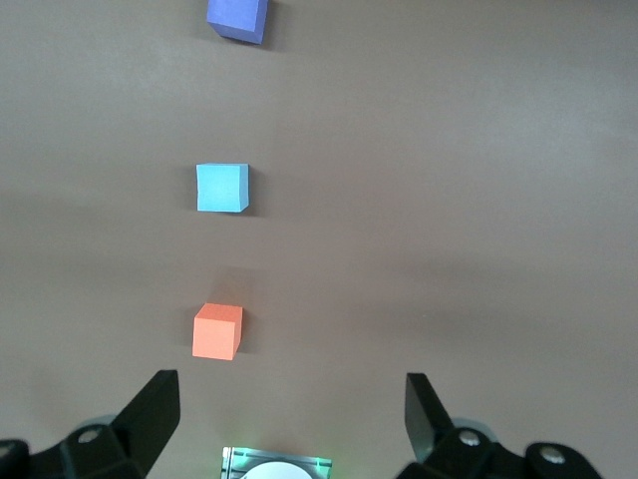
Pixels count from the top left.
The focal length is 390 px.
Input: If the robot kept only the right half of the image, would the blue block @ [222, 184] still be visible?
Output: No.
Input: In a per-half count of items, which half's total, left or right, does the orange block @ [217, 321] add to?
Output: Left.
